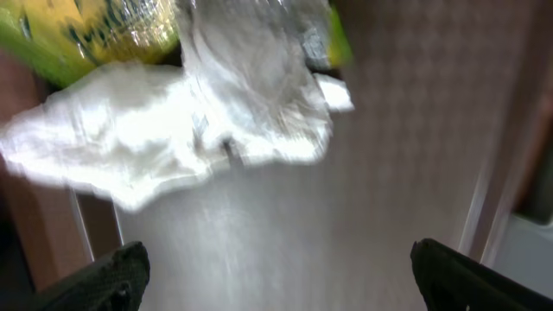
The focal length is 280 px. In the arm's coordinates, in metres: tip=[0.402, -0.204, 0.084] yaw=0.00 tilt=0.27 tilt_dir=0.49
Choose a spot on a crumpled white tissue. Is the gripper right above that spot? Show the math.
Crumpled white tissue: at (173, 142)
Where the gripper would land: (243, 164)
Gap right in the image ≈ -0.037 m
Gap up in the image ≈ 0.023 m
Image right, in the arm's axes = (cos(yaw), sin(yaw)) = (cos(0.00), sin(0.00)) = (1.000, 0.000)
Image up, in the arm's axes = (-sin(yaw), cos(yaw)) = (0.000, 1.000)
Move = gap right * image right + gap up * image up = -0.037 * (1.000, 0.000) + 0.023 * (0.000, 1.000) = (-0.037, 0.023) m
New position = tip + move = (0.402, -0.204) + (-0.037, 0.023) = (0.365, -0.181) m
Distance to move = sqrt((-0.037)^2 + 0.023^2) = 0.044 m
Lined up (within 0.02 m)? 0.044 >= 0.02, so no
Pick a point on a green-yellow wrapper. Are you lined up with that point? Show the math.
Green-yellow wrapper: at (95, 31)
Where the gripper would land: (243, 164)
Gap right in the image ≈ -0.062 m
Gap up in the image ≈ 0.074 m
Image right, in the arm's axes = (cos(yaw), sin(yaw)) = (cos(0.00), sin(0.00)) = (1.000, 0.000)
Image up, in the arm's axes = (-sin(yaw), cos(yaw)) = (0.000, 1.000)
Move = gap right * image right + gap up * image up = -0.062 * (1.000, 0.000) + 0.074 * (0.000, 1.000) = (-0.062, 0.074) m
New position = tip + move = (0.402, -0.204) + (-0.062, 0.074) = (0.340, -0.130) m
Distance to move = sqrt((-0.062)^2 + 0.074^2) = 0.097 m
Lined up (within 0.02 m)? 0.097 >= 0.02, so no
